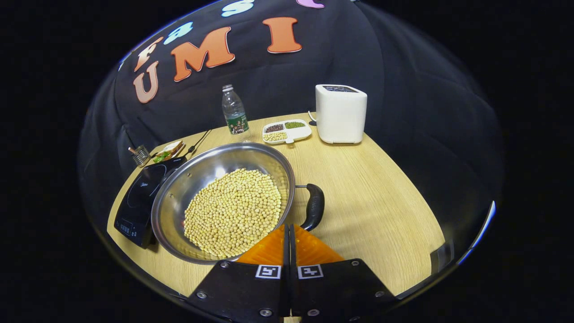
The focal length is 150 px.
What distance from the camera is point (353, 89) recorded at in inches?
12.50

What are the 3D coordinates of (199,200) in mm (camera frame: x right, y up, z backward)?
(-186, -84, -252)

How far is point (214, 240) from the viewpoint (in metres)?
0.180

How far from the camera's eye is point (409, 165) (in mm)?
564

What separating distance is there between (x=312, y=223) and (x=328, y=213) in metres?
0.085

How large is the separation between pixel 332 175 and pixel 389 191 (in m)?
0.127

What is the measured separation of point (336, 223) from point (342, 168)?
0.479 feet

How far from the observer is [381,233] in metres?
0.161

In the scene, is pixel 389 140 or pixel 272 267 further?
pixel 389 140

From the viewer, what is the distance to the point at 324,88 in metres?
0.346

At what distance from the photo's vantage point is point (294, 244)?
10.0 centimetres

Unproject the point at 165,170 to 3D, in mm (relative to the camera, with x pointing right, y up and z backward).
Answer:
(-351, -17, -299)

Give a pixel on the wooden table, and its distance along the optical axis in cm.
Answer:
[381, 202], 20.9 cm

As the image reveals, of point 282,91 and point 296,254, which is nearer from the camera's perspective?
point 296,254

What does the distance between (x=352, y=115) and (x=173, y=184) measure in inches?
17.99

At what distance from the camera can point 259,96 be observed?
0.625 metres

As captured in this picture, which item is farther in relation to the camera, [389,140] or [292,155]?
[389,140]

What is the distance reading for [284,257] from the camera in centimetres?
8.2

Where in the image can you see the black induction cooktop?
(143, 197)
